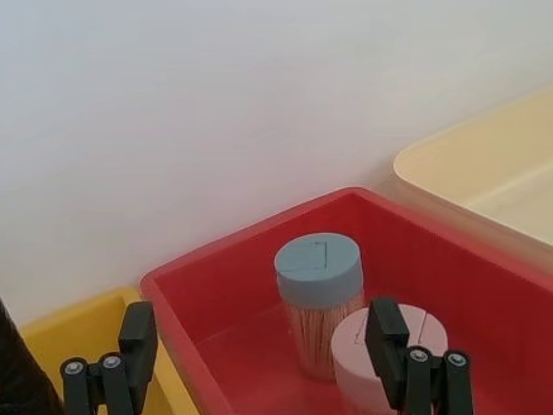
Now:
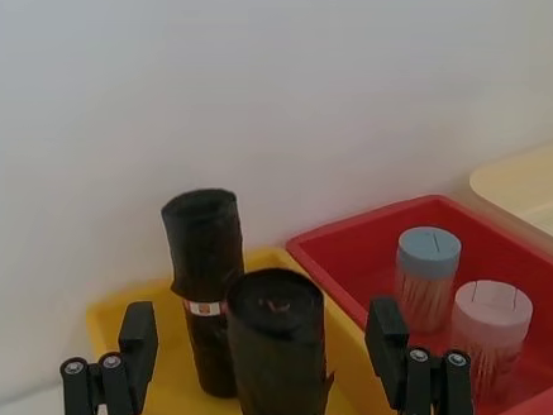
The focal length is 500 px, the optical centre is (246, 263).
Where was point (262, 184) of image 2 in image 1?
[79, 206]
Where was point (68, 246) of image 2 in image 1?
out of view
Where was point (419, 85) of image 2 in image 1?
[290, 45]
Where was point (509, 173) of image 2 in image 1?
[449, 148]
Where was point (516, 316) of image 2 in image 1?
hidden
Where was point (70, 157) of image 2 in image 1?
out of view
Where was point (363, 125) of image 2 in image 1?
[219, 109]
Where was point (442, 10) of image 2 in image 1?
out of view
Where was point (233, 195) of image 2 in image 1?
out of view
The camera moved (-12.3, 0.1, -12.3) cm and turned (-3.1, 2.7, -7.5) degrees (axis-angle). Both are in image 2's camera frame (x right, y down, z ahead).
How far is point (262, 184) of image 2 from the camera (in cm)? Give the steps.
In image 1: (79, 206)
Lens distortion: small
Without the rotation = (79, 206) rotated by (3.1, -2.7, 7.5) degrees = (62, 154)
Disparity in x = 62 - 262 = -200 px
Pixels from centre = 62 - 246 = -184 px
Depth = (focal length * move right - pixels from centre * move ahead) / disparity = (500 * (-12.3) - (-184) * (-12.3)) / (-200) = (-6150 - 2263.2) / (-200) = -8413.2 / (-200) = 42.1 cm
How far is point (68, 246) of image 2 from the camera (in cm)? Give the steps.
In image 1: out of view, so can't triangulate
Depth ≈ 36.4 cm
